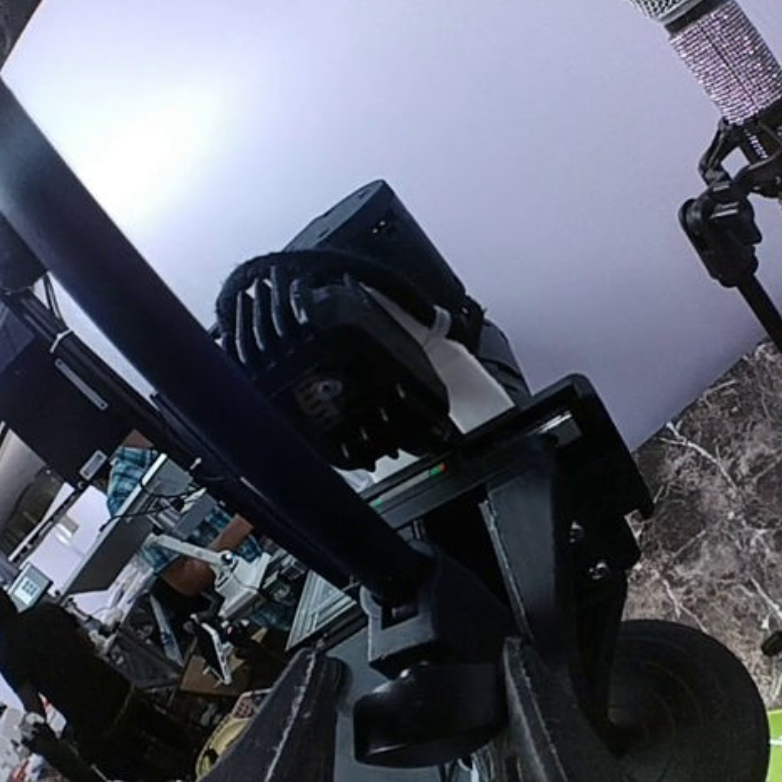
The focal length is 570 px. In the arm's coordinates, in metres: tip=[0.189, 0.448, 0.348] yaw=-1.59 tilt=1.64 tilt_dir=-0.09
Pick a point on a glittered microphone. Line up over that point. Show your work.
Glittered microphone: at (717, 41)
Spot straight below the gripper: (415, 672)
Error right in the picture ≈ 0.206 m
Error up in the picture ≈ 0.173 m
Picture right, in the arm's axes = (cos(yaw), sin(yaw)) = (cos(-1.59), sin(-1.59)) = (-0.019, -1.000)
Picture up, in the arm's axes = (-sin(yaw), cos(yaw)) = (1.000, -0.019)
Move = error right · picture right + error up · picture up = 0.206 · (-0.019, -1.000) + 0.173 · (1.000, -0.019) = (0.169, -0.209) m
New position = tip + move = (0.189, 0.448) + (0.169, -0.209) = (0.358, 0.239) m
Distance to move = √(0.169² + (-0.209)²) = 0.269 m
Lined up to begin with (within 0.02 m)? 0.269 ≥ 0.02, so no
